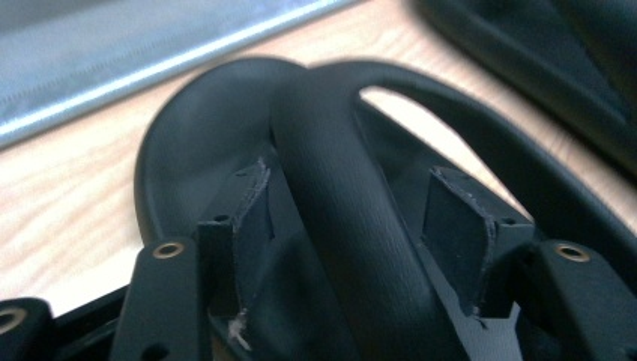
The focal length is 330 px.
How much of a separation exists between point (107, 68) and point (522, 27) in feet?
0.76

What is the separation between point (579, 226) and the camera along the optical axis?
0.13m

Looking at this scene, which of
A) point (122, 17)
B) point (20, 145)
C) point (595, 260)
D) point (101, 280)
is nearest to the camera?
point (595, 260)

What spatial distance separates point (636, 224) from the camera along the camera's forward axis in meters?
0.15

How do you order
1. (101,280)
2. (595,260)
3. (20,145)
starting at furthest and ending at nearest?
(20,145)
(101,280)
(595,260)

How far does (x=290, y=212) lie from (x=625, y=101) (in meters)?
0.16

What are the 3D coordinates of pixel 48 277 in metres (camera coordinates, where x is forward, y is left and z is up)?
(0.123, 0.103, -0.037)

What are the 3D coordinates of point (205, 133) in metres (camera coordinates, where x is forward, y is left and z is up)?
(0.148, 0.051, 0.021)

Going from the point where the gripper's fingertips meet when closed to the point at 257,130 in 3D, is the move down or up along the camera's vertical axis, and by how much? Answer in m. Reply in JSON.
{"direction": "up", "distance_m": 0.031}

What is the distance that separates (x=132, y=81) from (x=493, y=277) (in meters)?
0.18

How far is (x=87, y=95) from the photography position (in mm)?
162

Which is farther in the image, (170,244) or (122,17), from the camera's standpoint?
(122,17)

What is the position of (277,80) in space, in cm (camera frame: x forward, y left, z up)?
(17.1, 2.1, 5.2)

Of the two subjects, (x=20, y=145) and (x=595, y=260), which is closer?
(x=595, y=260)

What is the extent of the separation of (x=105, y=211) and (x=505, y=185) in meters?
0.18

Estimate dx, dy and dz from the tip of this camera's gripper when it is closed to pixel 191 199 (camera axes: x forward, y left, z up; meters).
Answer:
(0.014, 0.059, -0.001)

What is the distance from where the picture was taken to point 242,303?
75 millimetres

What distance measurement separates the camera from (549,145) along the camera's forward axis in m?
0.17

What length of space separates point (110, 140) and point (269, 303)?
0.382 feet

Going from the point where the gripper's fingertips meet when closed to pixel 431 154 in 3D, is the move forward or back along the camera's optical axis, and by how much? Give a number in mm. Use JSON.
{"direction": "forward", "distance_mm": 48}

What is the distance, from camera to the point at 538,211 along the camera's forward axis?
0.14 metres

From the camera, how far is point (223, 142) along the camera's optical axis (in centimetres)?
15.0

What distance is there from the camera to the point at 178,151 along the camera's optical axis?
137mm

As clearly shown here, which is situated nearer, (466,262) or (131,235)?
(466,262)

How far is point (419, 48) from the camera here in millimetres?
201

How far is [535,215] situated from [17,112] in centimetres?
24.7

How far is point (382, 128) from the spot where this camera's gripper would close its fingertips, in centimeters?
6.5
